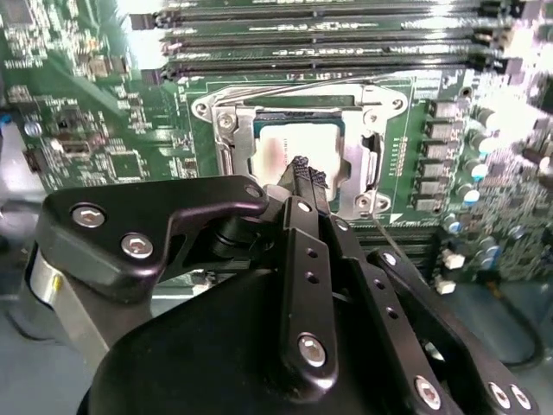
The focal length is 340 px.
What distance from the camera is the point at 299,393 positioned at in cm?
5.9

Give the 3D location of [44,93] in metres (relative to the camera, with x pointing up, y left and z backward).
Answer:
(0.054, 0.111, -0.164)

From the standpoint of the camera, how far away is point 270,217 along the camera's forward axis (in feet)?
0.378

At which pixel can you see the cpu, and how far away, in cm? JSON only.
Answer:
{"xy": [276, 150], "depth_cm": 16.8}

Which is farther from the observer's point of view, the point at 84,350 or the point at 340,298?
the point at 340,298

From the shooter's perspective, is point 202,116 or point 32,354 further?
point 32,354

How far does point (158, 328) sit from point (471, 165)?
171mm

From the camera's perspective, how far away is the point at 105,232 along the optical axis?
70mm

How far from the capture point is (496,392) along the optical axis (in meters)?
0.077

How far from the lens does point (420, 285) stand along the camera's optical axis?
11.1 centimetres

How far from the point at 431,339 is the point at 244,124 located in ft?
0.383

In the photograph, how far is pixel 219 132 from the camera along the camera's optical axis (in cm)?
16.8

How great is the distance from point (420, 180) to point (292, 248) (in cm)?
11.7

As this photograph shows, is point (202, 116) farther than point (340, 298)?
Yes

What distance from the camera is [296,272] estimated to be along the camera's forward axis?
81 millimetres

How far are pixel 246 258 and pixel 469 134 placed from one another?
132 mm

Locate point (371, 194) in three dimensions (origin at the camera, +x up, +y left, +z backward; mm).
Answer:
(6, -52, -185)

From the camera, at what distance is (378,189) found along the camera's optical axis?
0.617ft
